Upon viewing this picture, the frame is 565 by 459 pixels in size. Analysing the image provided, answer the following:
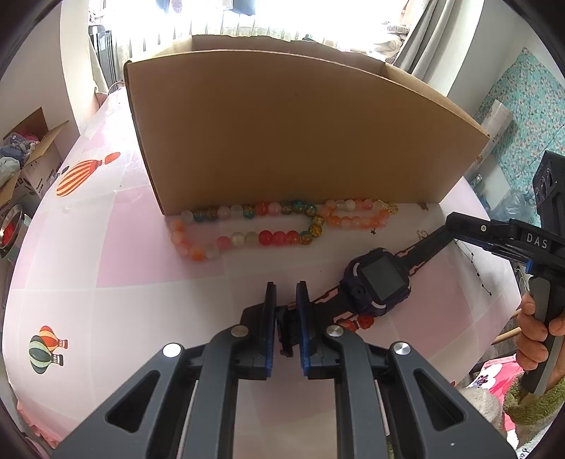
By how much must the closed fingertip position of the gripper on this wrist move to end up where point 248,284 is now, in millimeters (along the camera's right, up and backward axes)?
(-22, 4, -7)

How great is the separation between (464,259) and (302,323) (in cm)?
24.3

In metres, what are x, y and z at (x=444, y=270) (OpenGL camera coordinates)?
(0.172, -0.036, -0.183)

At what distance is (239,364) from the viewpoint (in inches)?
2.64

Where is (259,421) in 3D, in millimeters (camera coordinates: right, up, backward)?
(-14, -107, -92)

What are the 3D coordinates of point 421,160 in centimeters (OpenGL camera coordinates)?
(12.6, 7.0, -16.1)

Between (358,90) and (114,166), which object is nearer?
(358,90)

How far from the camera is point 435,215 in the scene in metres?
0.23

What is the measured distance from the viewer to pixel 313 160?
0.14 metres

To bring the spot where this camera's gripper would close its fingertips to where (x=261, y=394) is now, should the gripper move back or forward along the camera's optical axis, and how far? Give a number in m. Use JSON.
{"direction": "back", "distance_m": 0.029}

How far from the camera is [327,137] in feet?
0.41

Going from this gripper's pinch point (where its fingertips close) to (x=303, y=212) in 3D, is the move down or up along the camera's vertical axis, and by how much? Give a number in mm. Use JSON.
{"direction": "up", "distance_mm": 55}

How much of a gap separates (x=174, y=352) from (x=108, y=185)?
0.18 meters

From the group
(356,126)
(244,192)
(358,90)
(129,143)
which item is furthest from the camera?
(129,143)

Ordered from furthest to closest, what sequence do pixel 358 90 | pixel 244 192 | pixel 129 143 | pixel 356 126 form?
pixel 129 143
pixel 244 192
pixel 356 126
pixel 358 90

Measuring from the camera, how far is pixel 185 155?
113 mm

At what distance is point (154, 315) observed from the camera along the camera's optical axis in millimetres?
113

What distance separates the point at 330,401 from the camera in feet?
0.34

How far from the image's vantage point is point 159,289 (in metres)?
0.12

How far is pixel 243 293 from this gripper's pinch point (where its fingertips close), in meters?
0.03

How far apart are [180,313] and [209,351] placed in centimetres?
6.3

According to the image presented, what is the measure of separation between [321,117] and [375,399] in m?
0.14

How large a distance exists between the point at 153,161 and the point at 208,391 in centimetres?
12.2

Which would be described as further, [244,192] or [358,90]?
[244,192]

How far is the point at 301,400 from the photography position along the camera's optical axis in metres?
0.10

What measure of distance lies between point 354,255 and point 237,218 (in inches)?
3.81

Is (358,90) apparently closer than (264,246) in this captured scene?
Yes
